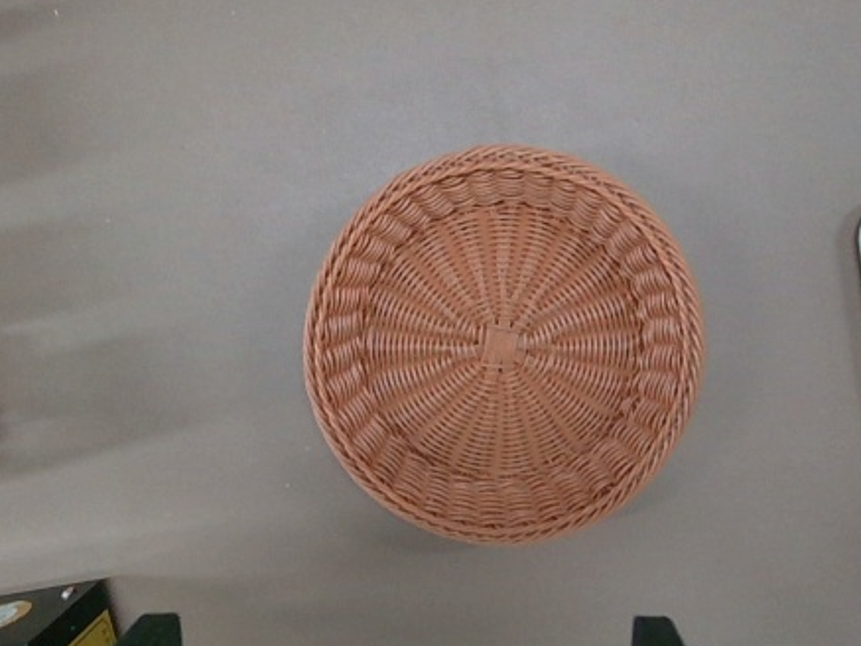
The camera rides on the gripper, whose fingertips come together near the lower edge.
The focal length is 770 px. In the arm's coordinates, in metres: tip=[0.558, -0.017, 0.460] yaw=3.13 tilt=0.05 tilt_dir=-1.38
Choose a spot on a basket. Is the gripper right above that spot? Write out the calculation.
Basket: pixel (501, 341)
Spot straight below the gripper: (457, 382)
Offset right in the image ≈ 0.035 m
Offset up in the image ≈ 0.032 m
Image right, in the arm's axes = (cos(yaw), sin(yaw)) = (cos(3.13), sin(3.13)) = (-1.000, 0.012)
Image up, in the arm's axes = (-sin(yaw), cos(yaw)) = (-0.012, -1.000)
Move = offset right * image right + offset up * image up = 0.035 * (-1.000, 0.012) + 0.032 * (-0.012, -1.000) = (-0.035, -0.032) m
Goal = tip + move = (0.558, -0.017) + (-0.035, -0.032) = (0.523, -0.049) m
Length of the move = sqrt((-0.035)^2 + (-0.032)^2) = 0.047 m
Lined up (within 0.02 m)? 0.047 >= 0.02, so no
